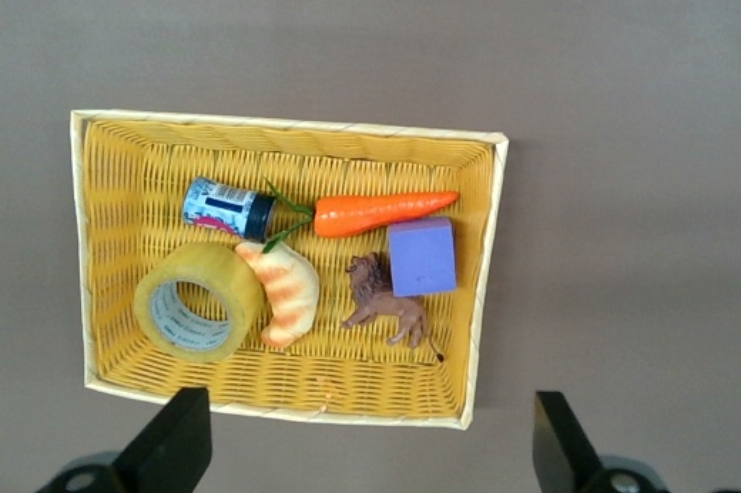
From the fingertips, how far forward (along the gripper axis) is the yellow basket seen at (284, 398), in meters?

The fingertips would come level with the yellow basket seen at (284, 398) after a forward move of 0.372 meters.

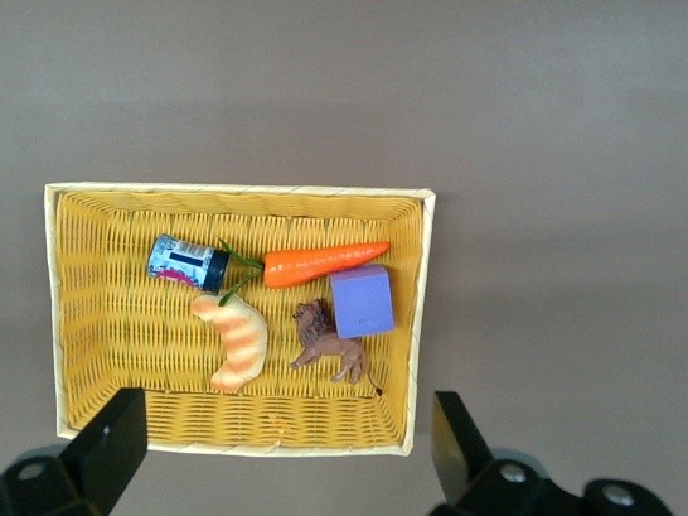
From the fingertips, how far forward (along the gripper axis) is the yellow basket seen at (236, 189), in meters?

The fingertips would come level with the yellow basket seen at (236, 189) after a forward move of 0.322 meters.

